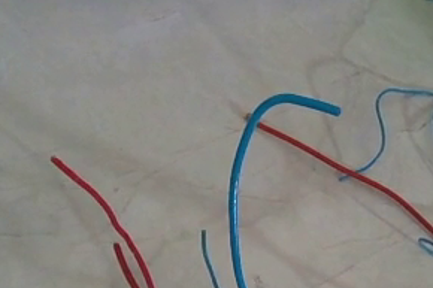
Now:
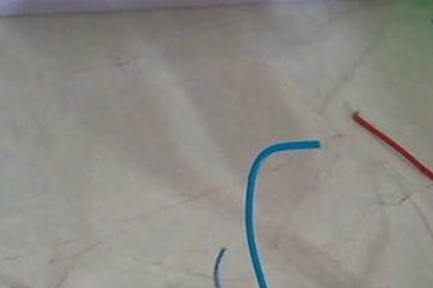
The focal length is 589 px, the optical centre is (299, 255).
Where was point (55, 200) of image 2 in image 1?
[114, 137]
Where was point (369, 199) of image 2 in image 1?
[392, 126]
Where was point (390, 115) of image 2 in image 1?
[401, 54]
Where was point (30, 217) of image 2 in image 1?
[93, 152]
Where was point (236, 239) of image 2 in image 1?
[278, 165]
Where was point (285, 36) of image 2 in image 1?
out of view
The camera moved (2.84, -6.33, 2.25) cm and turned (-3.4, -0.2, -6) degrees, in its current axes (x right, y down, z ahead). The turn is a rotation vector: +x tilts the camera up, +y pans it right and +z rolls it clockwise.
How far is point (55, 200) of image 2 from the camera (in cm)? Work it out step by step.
Same point in image 1: (114, 137)
Lens distortion: small
Without the rotation = (114, 137) rotated by (3.4, 0.2, 6) degrees = (129, 81)
Disparity in y = 81 - 200 = -119 px
Pixels from centre = 81 - 255 = -174 px
Depth = (focal length * move down - pixels from centre * move ahead) / disparity = (589 * (-6.33) - (-174) * 2.25) / (-119) = (-3728.37 - (-391.5)) / (-119) = -3336.87 / (-119) = 28.0 cm
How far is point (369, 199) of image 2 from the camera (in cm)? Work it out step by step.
Same point in image 1: (392, 126)
Lens distortion: small
Without the rotation = (392, 126) rotated by (3.4, 0.2, 6) degrees = (410, 100)
Disparity in y = 100 - 199 = -99 px
Pixels from centre = 100 - 255 = -155 px
Depth = (focal length * move down - pixels from centre * move ahead) / disparity = (589 * (-6.33) - (-155) * 2.25) / (-99) = (-3728.37 - (-348.75)) / (-99) = -3379.62 / (-99) = 34.1 cm
